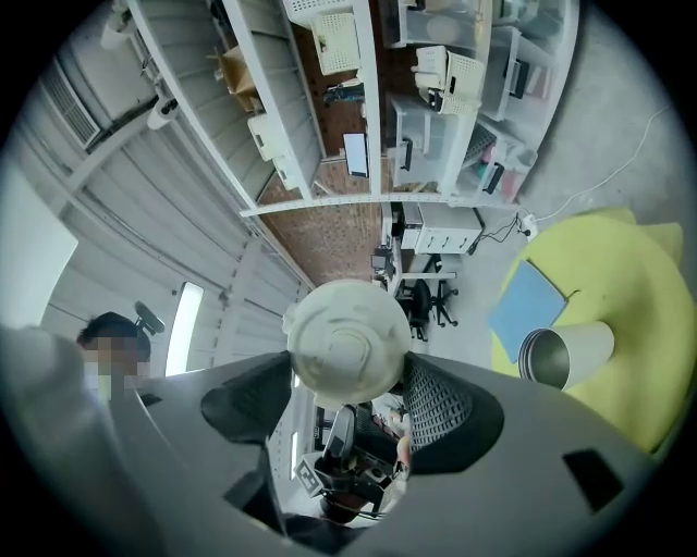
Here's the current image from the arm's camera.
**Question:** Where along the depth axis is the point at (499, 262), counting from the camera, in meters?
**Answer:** 1.07m

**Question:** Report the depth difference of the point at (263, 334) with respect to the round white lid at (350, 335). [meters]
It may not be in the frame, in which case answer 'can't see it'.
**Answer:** 2.58m

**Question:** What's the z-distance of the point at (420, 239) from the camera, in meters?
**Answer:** 1.43m

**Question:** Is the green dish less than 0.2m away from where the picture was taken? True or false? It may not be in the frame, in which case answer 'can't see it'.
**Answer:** can't see it

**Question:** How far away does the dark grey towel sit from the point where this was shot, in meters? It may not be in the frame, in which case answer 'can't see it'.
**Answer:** can't see it

